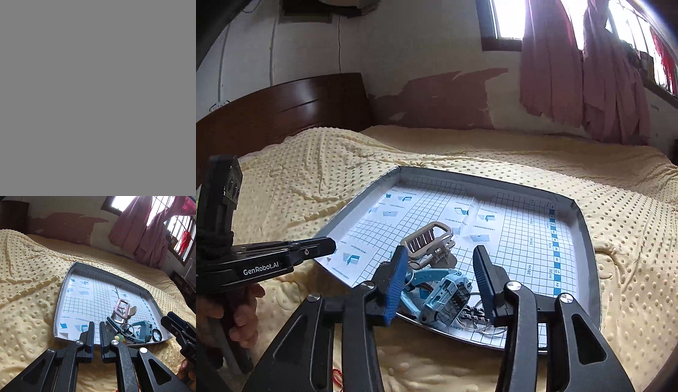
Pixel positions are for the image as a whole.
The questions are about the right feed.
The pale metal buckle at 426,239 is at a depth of 218 mm.
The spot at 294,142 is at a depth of 470 mm.
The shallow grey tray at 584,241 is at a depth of 193 mm.
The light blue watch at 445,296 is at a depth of 131 mm.
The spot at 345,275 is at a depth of 200 mm.
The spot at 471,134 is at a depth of 945 mm.
